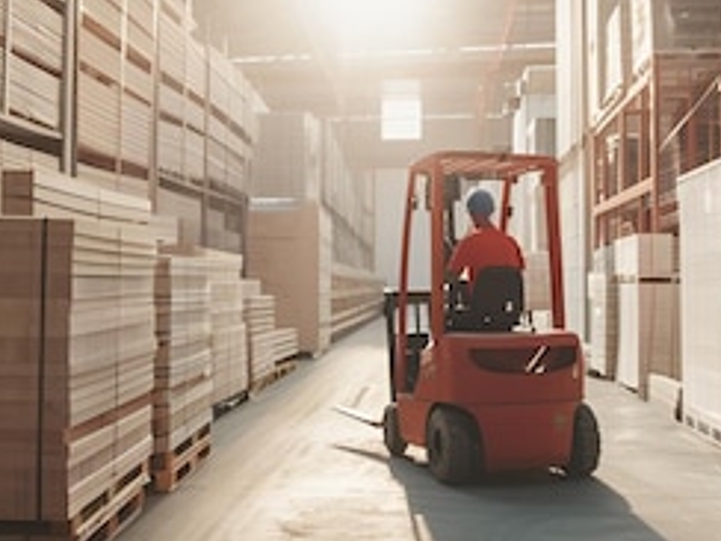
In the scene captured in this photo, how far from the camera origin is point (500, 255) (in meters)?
6.13

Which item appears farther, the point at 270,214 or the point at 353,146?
the point at 353,146

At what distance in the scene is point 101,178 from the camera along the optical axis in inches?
421

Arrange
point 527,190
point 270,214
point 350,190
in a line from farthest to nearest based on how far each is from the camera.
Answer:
1. point 350,190
2. point 527,190
3. point 270,214

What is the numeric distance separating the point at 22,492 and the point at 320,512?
5.91ft

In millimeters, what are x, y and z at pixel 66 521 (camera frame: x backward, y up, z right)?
(-4033, -1113, -1302)

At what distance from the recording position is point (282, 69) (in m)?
29.5

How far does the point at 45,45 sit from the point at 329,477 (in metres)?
5.63

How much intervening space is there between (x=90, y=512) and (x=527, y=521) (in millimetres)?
2348

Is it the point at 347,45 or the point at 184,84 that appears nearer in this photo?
the point at 184,84

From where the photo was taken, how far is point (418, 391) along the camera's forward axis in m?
6.39

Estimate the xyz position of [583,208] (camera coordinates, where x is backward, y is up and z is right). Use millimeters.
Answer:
(-14075, 999, 3576)

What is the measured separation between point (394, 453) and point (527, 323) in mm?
1464

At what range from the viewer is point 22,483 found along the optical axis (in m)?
4.03

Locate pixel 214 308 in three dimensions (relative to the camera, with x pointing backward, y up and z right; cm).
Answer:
(-863, -36, -140)

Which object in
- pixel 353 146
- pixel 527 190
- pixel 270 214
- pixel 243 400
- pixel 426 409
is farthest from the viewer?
pixel 353 146

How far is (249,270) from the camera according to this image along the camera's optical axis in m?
15.9

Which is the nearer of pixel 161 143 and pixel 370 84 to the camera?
pixel 161 143

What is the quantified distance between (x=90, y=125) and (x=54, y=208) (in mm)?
4882

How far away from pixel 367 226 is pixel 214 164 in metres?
23.0

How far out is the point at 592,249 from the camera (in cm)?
1391

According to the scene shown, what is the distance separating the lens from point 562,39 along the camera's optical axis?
1512 cm

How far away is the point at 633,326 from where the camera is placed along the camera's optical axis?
1034cm
